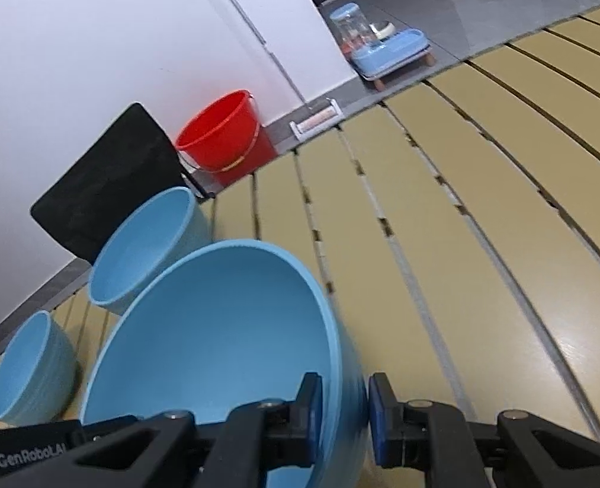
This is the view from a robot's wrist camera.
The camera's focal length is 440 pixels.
Q1. camera to the surface at (154, 166) distance pls
Reply in plain English.
A1. Somewhere near 38.2 inches.

Q2. Looking at this photo, what's the depth of the surface at (13, 112)? Reply in plain English.
A2. 60.0 inches from the camera.

Q3. Check whether the surface at (130, 18) lies at a greater depth than the surface at (544, 95). Return a boolean.
A3. True

Q4. Now find how far the surface at (544, 95) is from the surface at (355, 212). Reply in plain English.
A4. Around 8.4 inches.

Q5. Let me know the depth of the surface at (355, 212). Reply in plain English.
A5. The camera is 14.9 inches from the surface at (355, 212).

Q6. Let me know the depth of the surface at (96, 174). Reply in plain English.
A6. Around 36.0 inches.

Q7. How far away from the viewer does the surface at (369, 249) sit? Reply in plain English.
A7. It's 13.3 inches away.

Q8. What's the length of the vector from the surface at (13, 112) to the surface at (130, 18)? Reply in plain English.
A8. 26.1 inches

